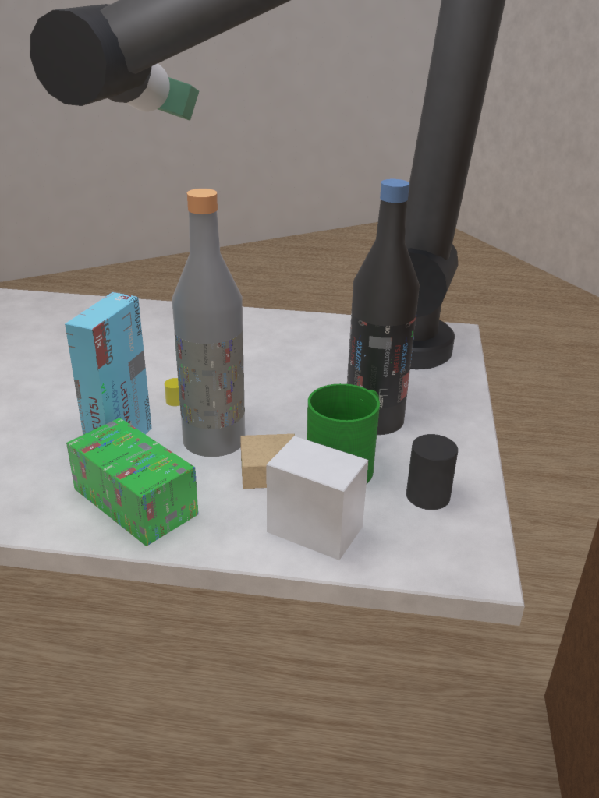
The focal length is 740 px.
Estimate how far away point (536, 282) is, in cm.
366.7
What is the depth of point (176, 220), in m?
3.811
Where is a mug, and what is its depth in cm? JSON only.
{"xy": [345, 431], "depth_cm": 77.5}
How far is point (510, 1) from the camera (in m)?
3.587
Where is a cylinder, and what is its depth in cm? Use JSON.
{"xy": [171, 392], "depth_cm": 94.8}
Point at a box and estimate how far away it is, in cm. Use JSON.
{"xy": [110, 363], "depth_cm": 79.5}
